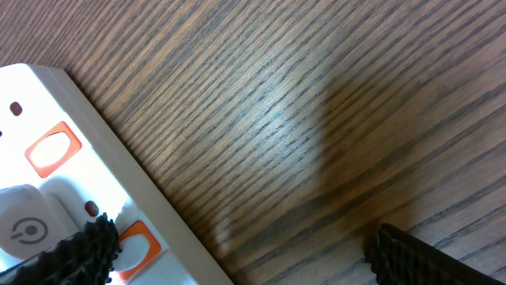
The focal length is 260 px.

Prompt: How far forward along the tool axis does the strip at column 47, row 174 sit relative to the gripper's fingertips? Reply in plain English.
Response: I'd say 19 mm.

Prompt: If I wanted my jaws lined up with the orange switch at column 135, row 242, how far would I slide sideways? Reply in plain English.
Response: It comes to 46 mm left.

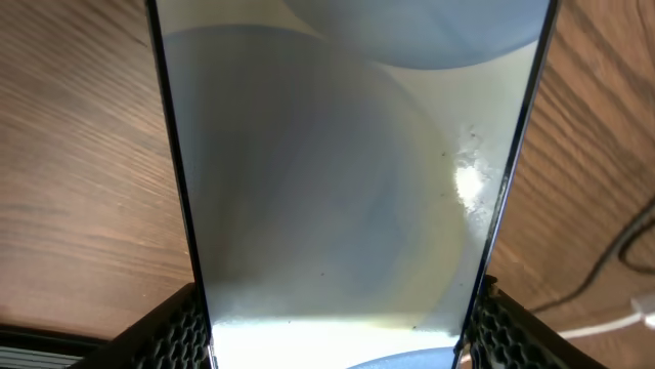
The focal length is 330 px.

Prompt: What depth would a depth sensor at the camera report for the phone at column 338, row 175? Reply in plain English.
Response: Roughly 71 mm.

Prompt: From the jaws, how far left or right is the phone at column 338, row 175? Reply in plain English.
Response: Roughly 3 mm right for the phone at column 338, row 175.

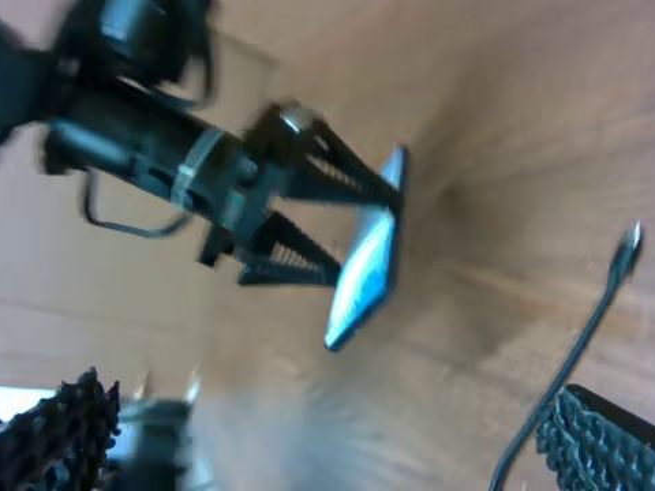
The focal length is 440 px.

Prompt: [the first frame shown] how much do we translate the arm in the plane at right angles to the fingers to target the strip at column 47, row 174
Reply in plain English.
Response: That's 85 mm left and 14 mm up.

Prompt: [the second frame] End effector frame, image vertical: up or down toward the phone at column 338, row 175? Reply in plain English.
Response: Up in the wrist-cam view.

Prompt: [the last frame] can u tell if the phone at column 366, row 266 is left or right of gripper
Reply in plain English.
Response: That's right.

